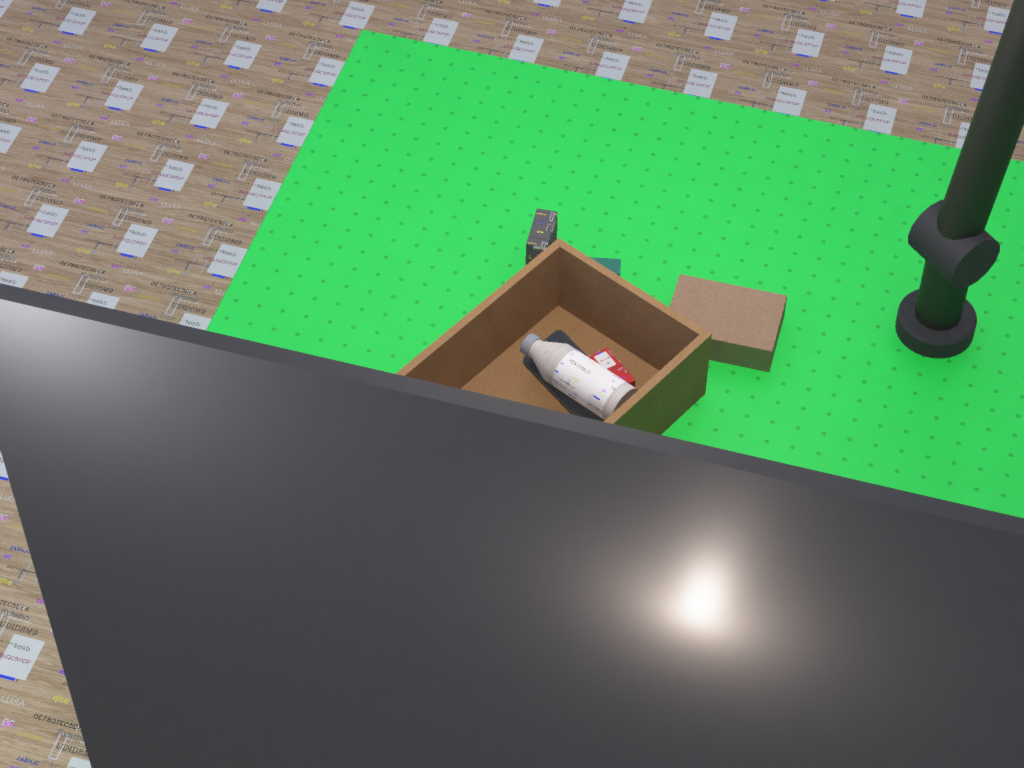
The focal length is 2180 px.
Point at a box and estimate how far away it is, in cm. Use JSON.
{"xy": [733, 319], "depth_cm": 292.9}
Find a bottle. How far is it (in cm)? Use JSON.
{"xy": [578, 375], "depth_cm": 279.5}
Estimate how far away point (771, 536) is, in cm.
213.2
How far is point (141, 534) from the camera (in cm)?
246.7
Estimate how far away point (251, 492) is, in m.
2.339
